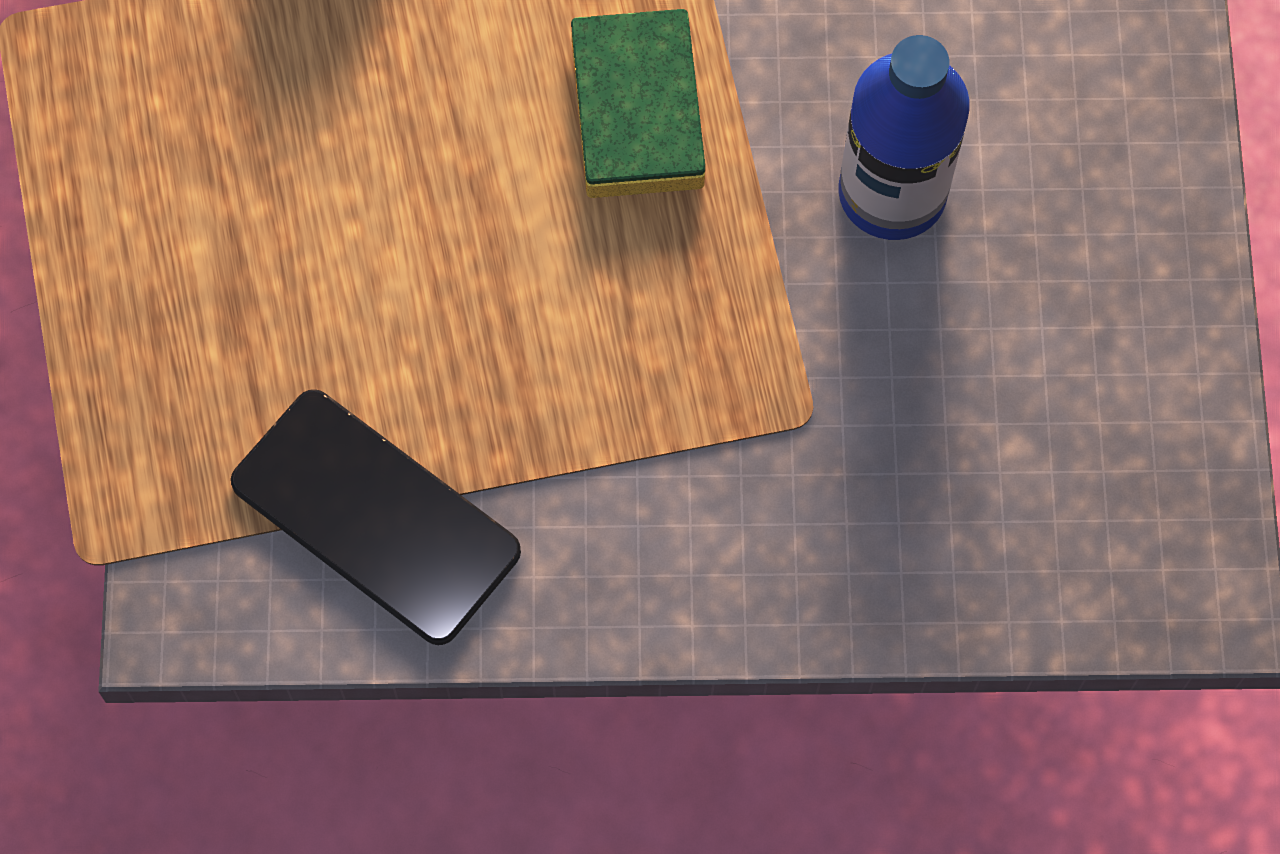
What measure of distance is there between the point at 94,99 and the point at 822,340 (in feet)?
1.433

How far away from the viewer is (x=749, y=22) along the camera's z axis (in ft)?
5.409

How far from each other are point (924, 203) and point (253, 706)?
2.741ft

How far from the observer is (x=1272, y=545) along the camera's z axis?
1541 mm

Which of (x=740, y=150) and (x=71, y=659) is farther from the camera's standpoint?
(x=71, y=659)

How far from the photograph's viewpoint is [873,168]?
1.528m

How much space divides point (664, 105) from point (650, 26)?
50 millimetres

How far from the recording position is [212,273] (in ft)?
5.215

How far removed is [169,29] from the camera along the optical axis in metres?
1.642

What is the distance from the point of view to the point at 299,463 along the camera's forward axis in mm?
1542

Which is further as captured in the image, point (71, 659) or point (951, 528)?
point (71, 659)

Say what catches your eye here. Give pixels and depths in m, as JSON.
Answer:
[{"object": "phone", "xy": [376, 516], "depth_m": 1.532}, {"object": "bottle", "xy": [903, 140], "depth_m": 1.494}]

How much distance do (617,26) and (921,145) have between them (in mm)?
215

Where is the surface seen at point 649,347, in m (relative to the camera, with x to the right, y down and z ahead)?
(0.005, -0.044, 1.576)

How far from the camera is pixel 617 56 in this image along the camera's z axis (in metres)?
1.610

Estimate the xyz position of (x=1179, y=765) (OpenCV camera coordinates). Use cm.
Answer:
(41.0, 25.7, 216.9)

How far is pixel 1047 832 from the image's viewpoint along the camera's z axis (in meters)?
2.150

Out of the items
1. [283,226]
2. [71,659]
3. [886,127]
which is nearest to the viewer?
[886,127]
